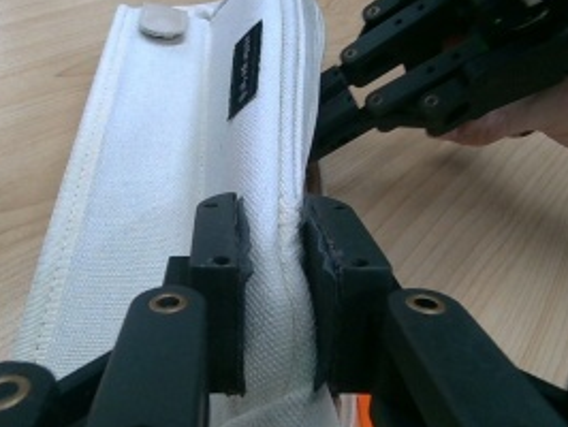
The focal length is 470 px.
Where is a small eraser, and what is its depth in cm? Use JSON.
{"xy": [163, 20], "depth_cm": 24.0}
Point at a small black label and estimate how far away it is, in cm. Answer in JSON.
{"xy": [246, 60], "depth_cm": 17.0}
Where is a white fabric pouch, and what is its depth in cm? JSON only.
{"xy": [195, 131], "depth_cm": 21.1}
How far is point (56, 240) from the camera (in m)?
0.178
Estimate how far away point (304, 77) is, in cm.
15.6
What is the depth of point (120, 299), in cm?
17.2
